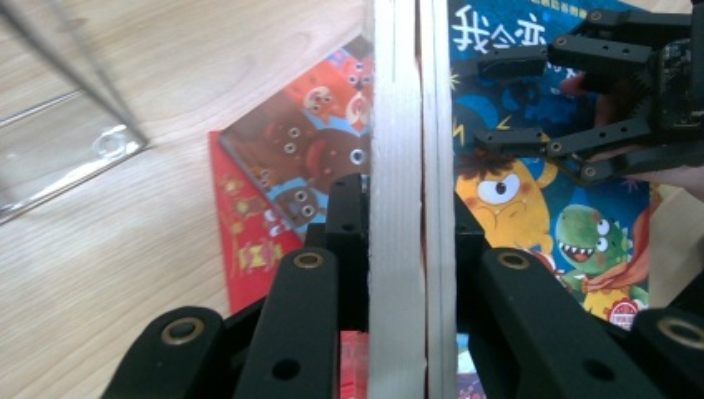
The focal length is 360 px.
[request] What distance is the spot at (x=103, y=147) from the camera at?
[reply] About 8.1 inches from the camera.
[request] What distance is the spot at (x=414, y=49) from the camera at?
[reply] About 3.1 inches from the camera.
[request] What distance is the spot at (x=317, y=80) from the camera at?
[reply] About 8.8 inches from the camera.
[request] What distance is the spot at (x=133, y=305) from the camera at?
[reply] About 8.1 inches from the camera.
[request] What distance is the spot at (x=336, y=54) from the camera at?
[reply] About 9.0 inches from the camera.
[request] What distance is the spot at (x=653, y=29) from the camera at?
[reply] About 7.8 inches from the camera.
